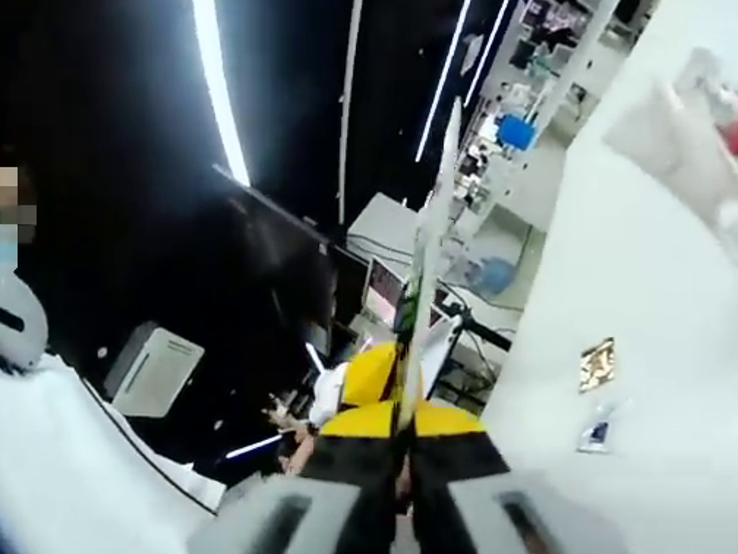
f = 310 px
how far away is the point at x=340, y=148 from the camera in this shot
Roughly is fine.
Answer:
About 352 centimeters from the camera.
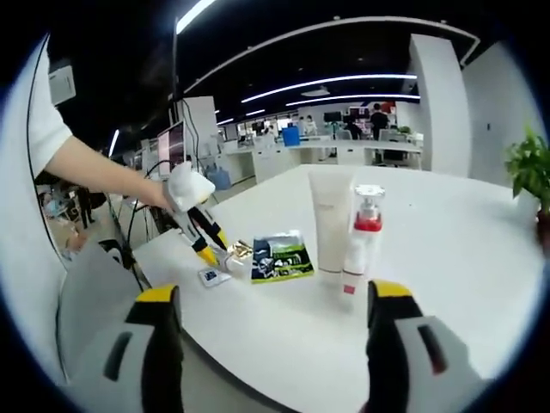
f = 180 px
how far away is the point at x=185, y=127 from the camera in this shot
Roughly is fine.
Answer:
About 59 centimeters from the camera.
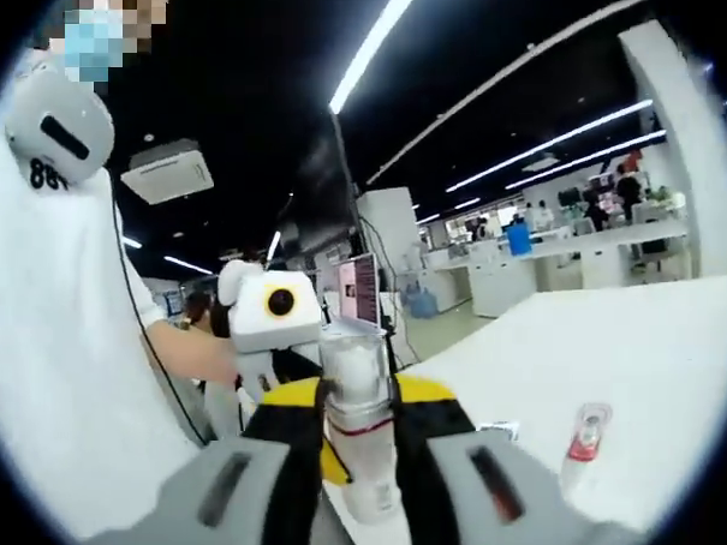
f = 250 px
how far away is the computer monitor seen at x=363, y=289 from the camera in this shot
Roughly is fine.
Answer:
About 83 centimeters from the camera.
